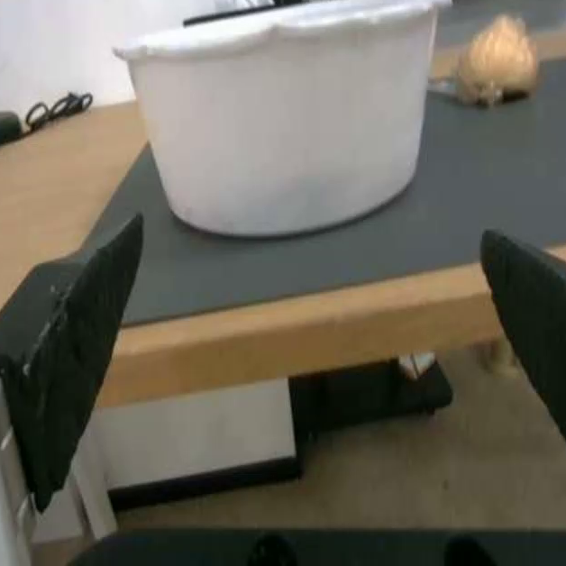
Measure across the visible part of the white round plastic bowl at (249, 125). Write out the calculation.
True size ~ 19.0 cm
Edge pixels: (148, 141), (425, 100)
Size in pixels = sqrt((425 - 148)**2 + (141 - 100)**2) = 280 px
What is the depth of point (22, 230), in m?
0.376
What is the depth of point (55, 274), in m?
0.099
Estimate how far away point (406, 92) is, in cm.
28.2
